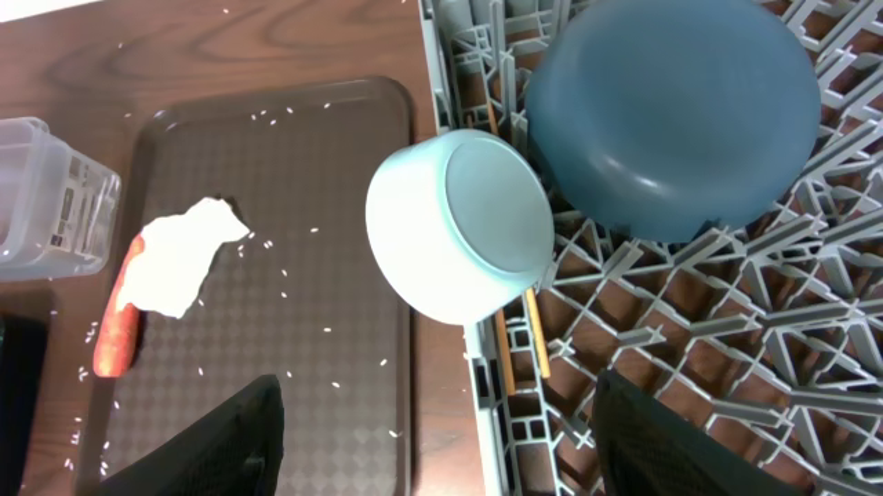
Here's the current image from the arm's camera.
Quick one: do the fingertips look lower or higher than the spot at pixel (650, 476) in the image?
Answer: In the image, the fingertips appear higher than the spot at pixel (650, 476).
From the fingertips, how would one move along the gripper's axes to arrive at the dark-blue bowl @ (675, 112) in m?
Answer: Approximately 0.149m to the right, 0.031m up and 0.220m forward.
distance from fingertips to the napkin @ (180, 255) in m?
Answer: 0.421m, roughly.
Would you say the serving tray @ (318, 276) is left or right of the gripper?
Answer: Looks like left.
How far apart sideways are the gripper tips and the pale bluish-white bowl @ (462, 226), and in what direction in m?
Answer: Something like 0.012m to the right.
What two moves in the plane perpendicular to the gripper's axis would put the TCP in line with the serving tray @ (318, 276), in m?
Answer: The sideways and vertical offset from the gripper's axis to the serving tray @ (318, 276) is 0.110m to the left and 0.122m down.
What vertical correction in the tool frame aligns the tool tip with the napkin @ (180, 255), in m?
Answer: The up/down move of the end effector in its own frame that lines it up with the napkin @ (180, 255) is 0.117m down.
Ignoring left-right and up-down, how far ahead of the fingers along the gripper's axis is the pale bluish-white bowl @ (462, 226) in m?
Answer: Looks like 0.138m.
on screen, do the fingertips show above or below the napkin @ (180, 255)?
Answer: In the image, the fingertips are below the napkin @ (180, 255).
